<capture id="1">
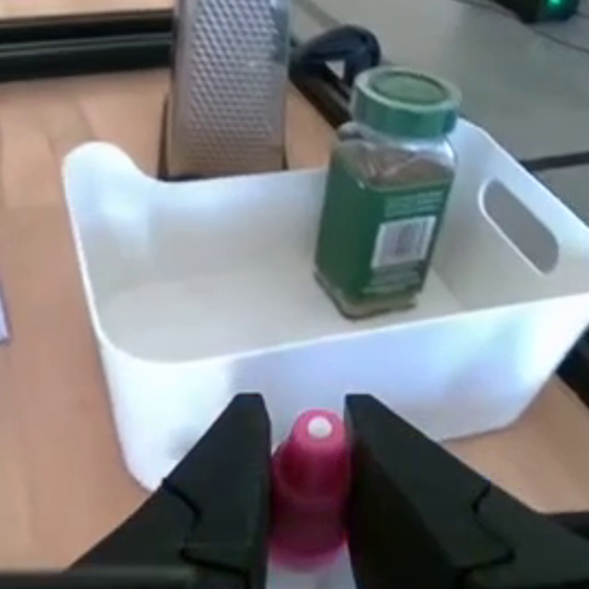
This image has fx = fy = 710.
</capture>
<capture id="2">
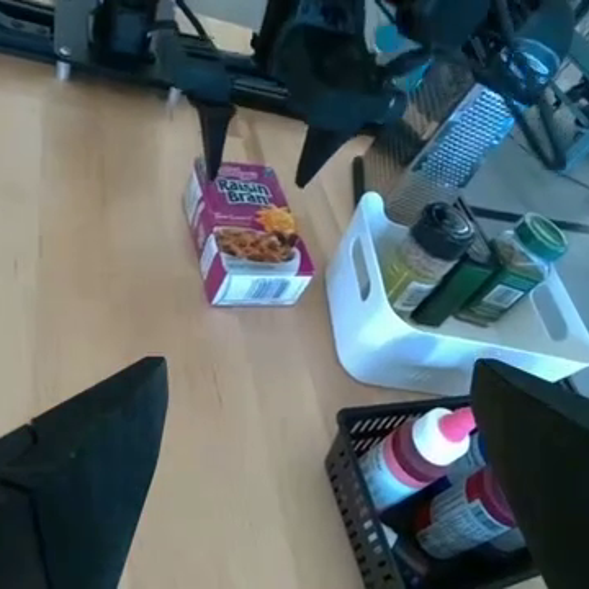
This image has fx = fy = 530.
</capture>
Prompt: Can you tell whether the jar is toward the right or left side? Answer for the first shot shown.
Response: right

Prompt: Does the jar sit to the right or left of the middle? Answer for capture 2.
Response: right

